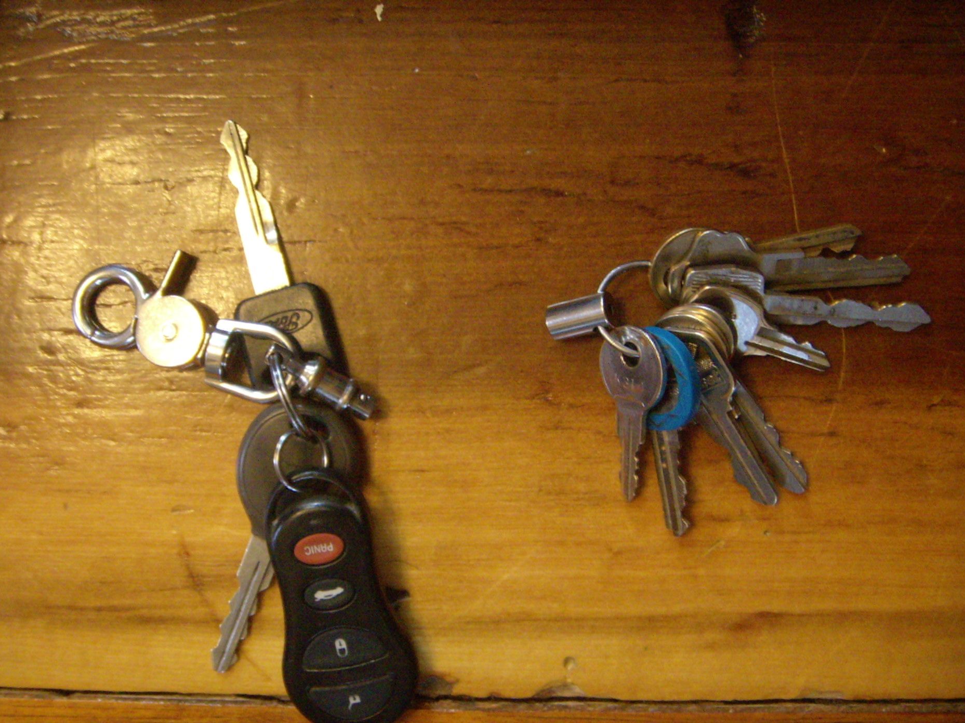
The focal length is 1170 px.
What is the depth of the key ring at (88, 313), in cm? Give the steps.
Edges: (122, 264), (95, 344)
Real span ≈ 2.3 cm
Apparent span = √((122 − 95)² + (344 − 264)²) = 84 px
Distance from the camera = focal length × real span ÷ apparent span = 1170 × 2.3 ÷ 84 = 32.0 cm
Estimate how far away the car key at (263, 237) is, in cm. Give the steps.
Edges: (230, 120), (345, 372)
Real span ≈ 7.5 cm
Apparent span = √((345 − 230)² + (372 − 120)²) = 277 px
Distance from the camera = focal length × real span ÷ apparent span = 1170 × 7.5 ÷ 277 = 31.7 cm
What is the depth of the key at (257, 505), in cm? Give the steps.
Edges: (357, 439), (211, 655)
Real span ≈ 7.0 cm
Apparent span = √((357 − 211)² + (655 − 439)²) = 261 px
Distance from the camera = focal length × real span ÷ apparent span = 1170 × 7.0 ÷ 261 = 31.4 cm
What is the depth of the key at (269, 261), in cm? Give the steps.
Edges: (229, 120), (345, 372)
Real span ≈ 7.5 cm
Apparent span = √((345 − 229)² + (372 − 120)²) = 277 px
Distance from the camera = focal length × real span ÷ apparent span = 1170 × 7.5 ÷ 277 = 31.7 cm
